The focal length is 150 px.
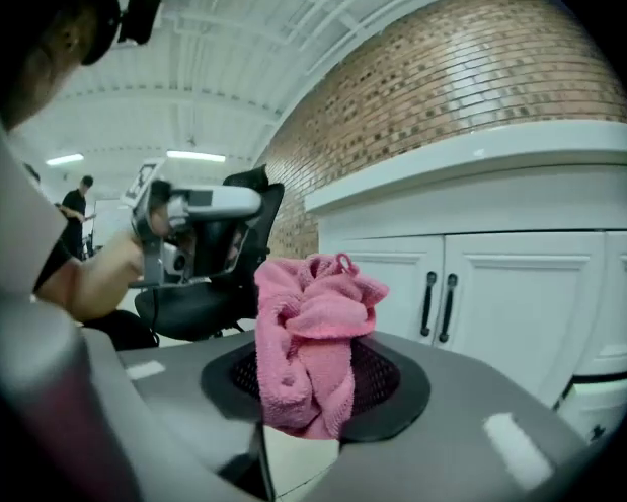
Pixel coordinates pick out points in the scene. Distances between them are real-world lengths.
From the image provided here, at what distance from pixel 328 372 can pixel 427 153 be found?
31.1 cm

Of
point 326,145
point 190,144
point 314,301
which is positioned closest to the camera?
point 314,301

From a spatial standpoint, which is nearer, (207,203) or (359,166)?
(207,203)

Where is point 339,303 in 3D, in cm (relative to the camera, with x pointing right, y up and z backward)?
(1.5, -3.0, -8.2)

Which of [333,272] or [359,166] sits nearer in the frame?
[333,272]

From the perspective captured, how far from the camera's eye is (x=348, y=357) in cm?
7.9

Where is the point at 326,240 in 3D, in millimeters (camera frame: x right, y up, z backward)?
(40, 31, -465)

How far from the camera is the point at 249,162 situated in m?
3.406

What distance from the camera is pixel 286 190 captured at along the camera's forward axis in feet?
5.642

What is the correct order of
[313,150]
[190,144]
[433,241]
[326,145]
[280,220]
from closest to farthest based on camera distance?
[433,241], [326,145], [313,150], [280,220], [190,144]

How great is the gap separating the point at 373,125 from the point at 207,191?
1082mm

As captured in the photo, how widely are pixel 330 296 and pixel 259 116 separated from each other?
9.828 ft

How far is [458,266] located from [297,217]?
143.0cm

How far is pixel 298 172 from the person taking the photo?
4.888 feet

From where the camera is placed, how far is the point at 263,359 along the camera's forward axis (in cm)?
6.9

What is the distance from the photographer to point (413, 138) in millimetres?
585

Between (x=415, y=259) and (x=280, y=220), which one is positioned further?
(x=280, y=220)

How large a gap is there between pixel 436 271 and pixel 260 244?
2.358 ft

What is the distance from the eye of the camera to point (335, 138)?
103.0 centimetres

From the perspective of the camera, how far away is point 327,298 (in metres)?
0.085

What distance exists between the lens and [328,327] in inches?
3.06

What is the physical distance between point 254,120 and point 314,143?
1.901 meters

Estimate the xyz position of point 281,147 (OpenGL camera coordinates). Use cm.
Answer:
(-45.5, 143.4, -185.9)
